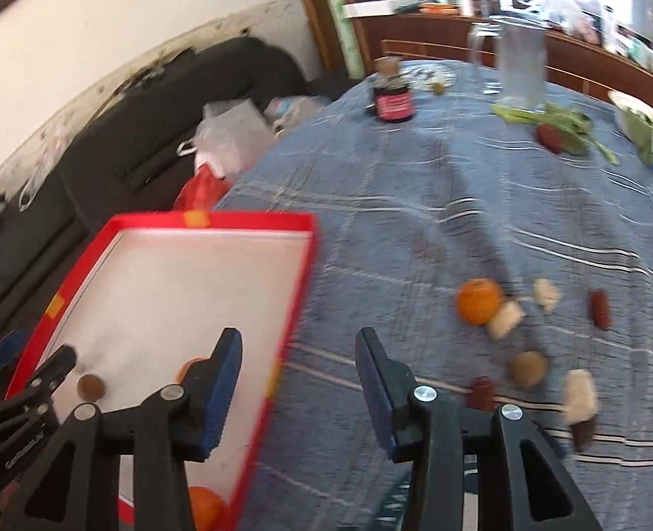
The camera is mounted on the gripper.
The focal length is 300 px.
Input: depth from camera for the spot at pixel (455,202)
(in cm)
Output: Estimated at 24.8 cm.
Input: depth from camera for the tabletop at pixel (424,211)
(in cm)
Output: Estimated at 26.3 cm.
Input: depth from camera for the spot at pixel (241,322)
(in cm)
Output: Estimated at 22.4 cm.
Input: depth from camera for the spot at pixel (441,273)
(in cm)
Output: Estimated at 22.1 cm.
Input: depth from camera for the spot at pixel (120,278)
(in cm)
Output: Estimated at 27.1 cm.
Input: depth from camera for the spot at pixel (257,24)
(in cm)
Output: Estimated at 111.1 cm.
